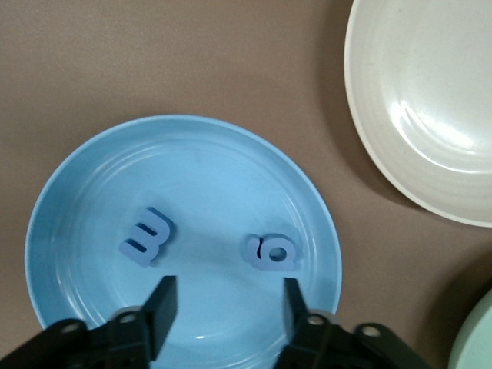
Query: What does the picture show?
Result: An open black gripper is over a blue plate with two small blue letter-shaped pieces on it, with a whitish plate and the edge of a pale green item nearby on a brown surface.
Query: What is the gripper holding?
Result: Nothing; its jaws are open
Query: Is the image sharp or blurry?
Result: Slightly soft and grainy
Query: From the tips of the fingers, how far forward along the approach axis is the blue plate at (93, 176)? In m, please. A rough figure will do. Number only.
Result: 0.03
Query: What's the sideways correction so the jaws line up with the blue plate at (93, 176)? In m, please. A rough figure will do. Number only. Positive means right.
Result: -0.09
